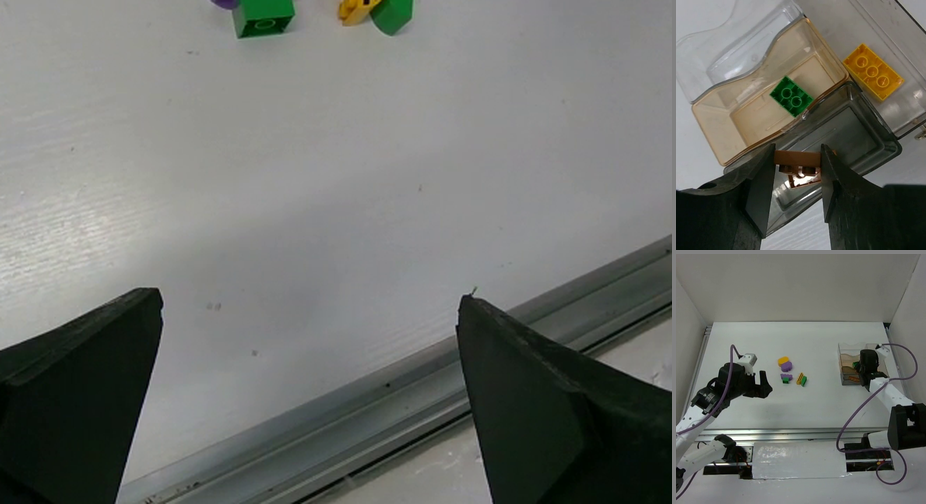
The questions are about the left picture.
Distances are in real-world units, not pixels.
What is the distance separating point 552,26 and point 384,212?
20.7cm

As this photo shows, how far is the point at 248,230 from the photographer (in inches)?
13.91

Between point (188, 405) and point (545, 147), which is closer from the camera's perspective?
point (188, 405)

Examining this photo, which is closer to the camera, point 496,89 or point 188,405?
point 188,405

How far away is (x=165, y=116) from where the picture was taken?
335 millimetres

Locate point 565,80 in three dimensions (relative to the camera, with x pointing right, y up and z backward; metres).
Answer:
(0.181, 0.136, -0.432)

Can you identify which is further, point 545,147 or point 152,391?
point 545,147

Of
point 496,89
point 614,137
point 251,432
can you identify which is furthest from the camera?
point 614,137

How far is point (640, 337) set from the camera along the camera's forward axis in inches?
17.89

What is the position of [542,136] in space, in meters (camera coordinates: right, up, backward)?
(0.161, 0.090, -0.426)

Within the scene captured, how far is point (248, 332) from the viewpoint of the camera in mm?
354

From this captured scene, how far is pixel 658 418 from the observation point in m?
0.066

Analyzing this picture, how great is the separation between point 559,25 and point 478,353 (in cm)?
39.1

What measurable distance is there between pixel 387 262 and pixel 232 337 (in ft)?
0.385

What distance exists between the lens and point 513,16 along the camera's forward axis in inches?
16.38

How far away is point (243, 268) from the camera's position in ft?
1.156

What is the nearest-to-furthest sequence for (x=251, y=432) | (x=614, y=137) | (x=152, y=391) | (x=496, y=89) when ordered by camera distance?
1. (x=152, y=391)
2. (x=251, y=432)
3. (x=496, y=89)
4. (x=614, y=137)

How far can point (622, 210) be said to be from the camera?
0.453 m

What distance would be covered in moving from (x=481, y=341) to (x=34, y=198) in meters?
0.284

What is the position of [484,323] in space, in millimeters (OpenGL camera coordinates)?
(33, -16, -124)

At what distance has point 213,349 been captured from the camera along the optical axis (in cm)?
34.7

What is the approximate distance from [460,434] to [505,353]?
12.54 inches

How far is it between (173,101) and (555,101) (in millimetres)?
289
